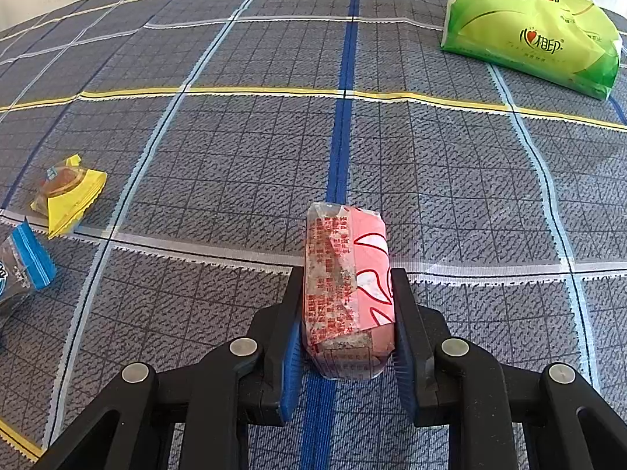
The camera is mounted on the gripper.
Because of the green tissue pack, which side of the frame is the risky lane, left or right?
right
Pulled directly away from the camera, would the green tissue pack lead the way ahead of the pink snack packet at (347, 287)?
yes
Setting something down next to the green tissue pack but not between the green tissue pack and the yellow-wrapped snack, which side of the green tissue pack should it go, left or right?
right
Turned a quarter turn counterclockwise, would the pink snack packet at (347, 287) sit above the yellow-wrapped snack in the picture?
yes
